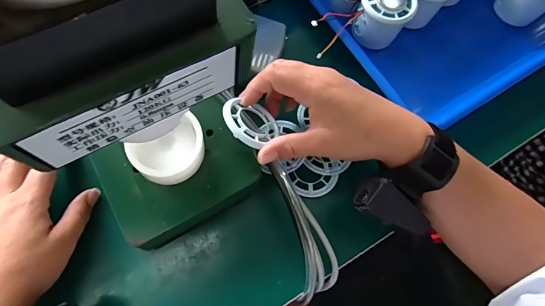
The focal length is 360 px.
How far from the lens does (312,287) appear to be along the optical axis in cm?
32.5

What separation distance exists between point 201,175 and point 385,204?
0.152m

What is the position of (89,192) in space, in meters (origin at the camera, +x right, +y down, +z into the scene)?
(-0.167, 0.035, 0.323)

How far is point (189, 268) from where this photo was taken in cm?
32.4

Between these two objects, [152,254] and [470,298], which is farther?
[470,298]

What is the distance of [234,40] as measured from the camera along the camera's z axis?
0.123 meters

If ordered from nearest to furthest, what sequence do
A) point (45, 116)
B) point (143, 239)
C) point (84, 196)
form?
point (45, 116), point (143, 239), point (84, 196)

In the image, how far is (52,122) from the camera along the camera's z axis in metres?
0.107

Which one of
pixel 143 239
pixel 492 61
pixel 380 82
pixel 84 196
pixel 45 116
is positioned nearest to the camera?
pixel 45 116

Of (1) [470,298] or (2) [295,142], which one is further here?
(1) [470,298]

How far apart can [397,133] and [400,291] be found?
34.6 centimetres

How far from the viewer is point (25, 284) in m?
0.257

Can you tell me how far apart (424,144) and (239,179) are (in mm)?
151

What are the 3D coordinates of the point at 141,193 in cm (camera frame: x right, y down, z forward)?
(-10.9, 3.3, 29.6)

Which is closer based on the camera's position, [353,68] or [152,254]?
[152,254]

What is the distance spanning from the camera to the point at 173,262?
12.89 inches

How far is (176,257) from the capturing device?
32.9cm

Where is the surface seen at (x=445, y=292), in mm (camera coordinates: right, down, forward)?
(236, 190, 535)

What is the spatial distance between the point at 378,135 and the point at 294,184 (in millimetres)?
102

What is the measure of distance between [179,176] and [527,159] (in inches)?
28.08

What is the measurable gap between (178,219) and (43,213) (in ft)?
0.350

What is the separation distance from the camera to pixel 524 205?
33.7 cm

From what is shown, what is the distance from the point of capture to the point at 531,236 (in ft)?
1.059
